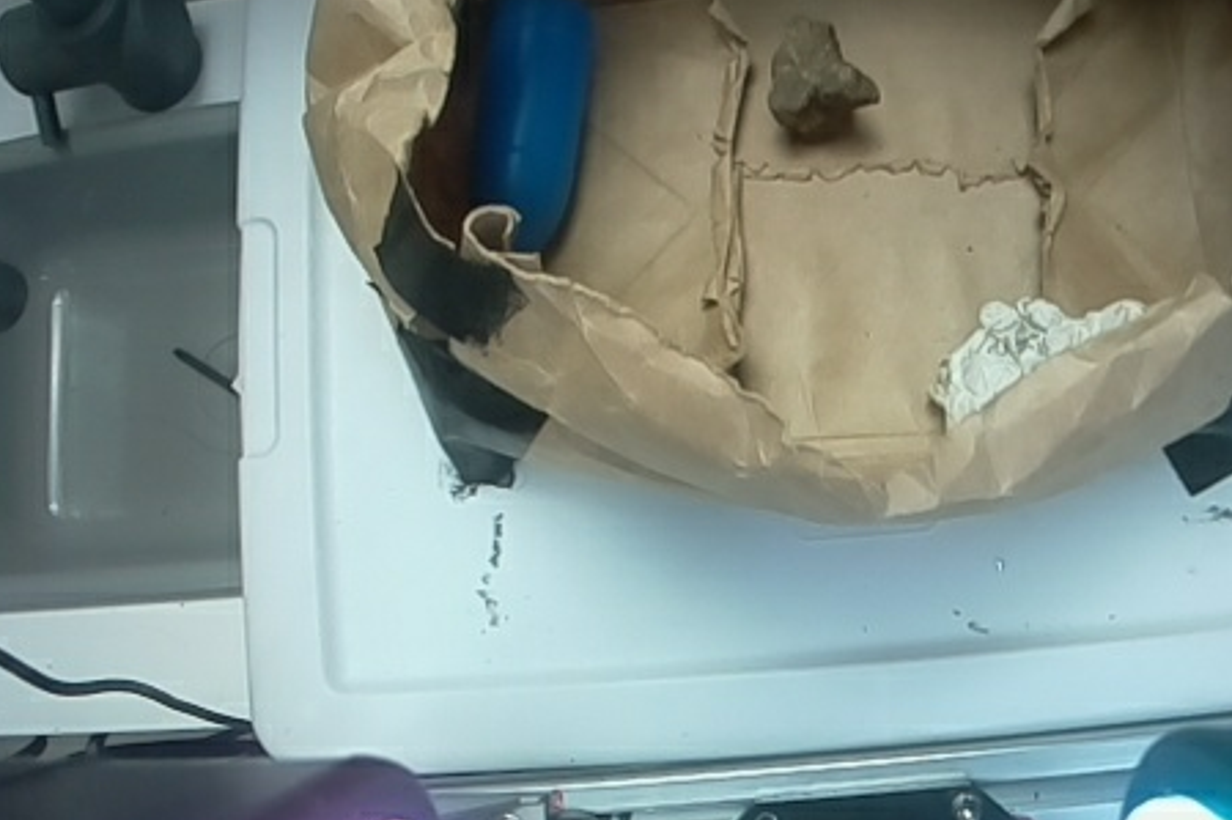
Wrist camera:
What's the distance to the white lid from the camera position, in inches? Answer: 11.7 in.
From this photo, how wide is the rock, in inches? Answer: 1.1 in.
